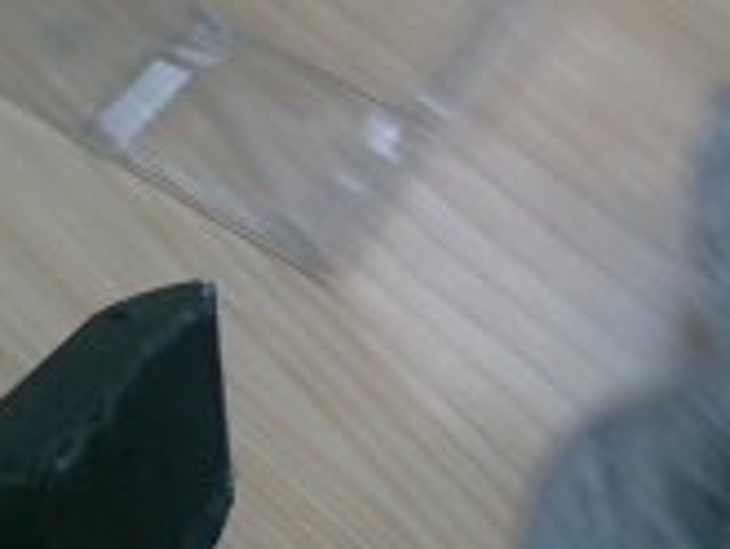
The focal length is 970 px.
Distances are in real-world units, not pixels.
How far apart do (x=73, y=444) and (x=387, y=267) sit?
0.159 meters

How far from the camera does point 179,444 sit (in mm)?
89

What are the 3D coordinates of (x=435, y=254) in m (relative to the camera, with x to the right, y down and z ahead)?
(0.017, -0.005, 0.226)

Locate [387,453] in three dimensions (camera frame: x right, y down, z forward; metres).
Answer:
(0.005, 0.039, 0.209)

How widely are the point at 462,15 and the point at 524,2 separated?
17 mm

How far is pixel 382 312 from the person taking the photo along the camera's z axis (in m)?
0.223

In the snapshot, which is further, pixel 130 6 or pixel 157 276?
pixel 130 6

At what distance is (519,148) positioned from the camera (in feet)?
0.759

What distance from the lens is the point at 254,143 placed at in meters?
0.254

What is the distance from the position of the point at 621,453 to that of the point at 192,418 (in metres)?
0.126

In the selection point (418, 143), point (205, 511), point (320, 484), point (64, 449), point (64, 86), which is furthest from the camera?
point (64, 86)

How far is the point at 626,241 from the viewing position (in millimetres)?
214

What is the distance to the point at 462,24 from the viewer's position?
0.252 m

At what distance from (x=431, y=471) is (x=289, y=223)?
0.072 m

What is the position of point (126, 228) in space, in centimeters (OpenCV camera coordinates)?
(-5.9, -1.2, 25.4)

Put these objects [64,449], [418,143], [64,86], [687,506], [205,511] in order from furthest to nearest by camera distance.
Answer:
[64,86]
[418,143]
[687,506]
[205,511]
[64,449]

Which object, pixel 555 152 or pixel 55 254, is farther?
pixel 55 254

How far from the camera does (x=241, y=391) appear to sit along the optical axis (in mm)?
225

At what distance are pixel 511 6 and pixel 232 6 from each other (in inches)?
3.11

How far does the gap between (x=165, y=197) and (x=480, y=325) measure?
91mm

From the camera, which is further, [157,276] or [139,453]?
[157,276]

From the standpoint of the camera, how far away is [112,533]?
0.250ft

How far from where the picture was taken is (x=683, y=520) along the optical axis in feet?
0.606
